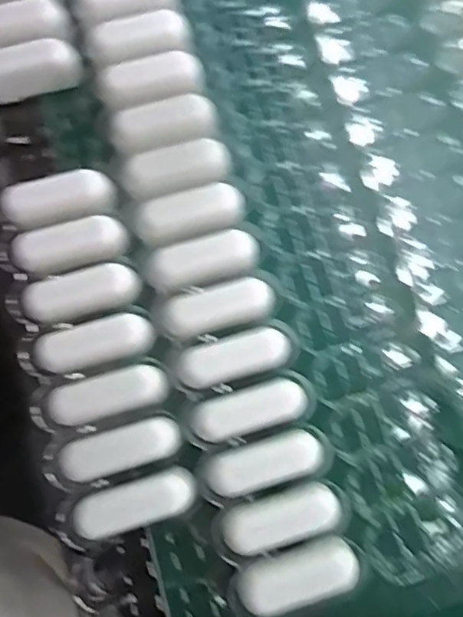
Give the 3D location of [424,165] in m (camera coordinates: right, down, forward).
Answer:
(0.129, -0.094, 0.359)

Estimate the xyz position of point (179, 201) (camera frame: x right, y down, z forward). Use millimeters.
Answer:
(-29, -63, 327)

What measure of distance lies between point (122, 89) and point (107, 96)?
0.01 meters

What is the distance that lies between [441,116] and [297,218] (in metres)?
0.12

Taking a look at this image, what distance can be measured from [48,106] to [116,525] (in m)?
0.27

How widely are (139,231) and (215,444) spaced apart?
0.431 feet

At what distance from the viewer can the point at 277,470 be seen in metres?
0.30

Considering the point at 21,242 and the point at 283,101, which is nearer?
the point at 21,242

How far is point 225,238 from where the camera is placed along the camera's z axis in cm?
32.7

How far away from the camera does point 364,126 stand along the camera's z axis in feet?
1.19

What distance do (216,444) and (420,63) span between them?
0.29 metres

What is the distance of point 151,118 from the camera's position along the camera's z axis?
34.1 centimetres

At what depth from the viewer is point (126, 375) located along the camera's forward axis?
12.28 inches

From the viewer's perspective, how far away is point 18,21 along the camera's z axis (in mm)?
356

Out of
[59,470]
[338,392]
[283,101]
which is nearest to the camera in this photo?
[59,470]

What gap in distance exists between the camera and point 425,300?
34.1 cm

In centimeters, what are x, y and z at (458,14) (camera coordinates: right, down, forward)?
(15.9, -20.3, 37.4)

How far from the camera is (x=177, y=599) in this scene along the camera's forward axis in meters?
0.31

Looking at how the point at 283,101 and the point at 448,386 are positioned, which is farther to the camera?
the point at 283,101

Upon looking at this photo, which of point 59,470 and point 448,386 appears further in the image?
point 448,386

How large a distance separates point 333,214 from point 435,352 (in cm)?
10.8

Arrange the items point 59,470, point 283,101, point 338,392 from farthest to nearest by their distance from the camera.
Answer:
1. point 283,101
2. point 338,392
3. point 59,470

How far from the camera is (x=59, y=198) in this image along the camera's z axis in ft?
1.10
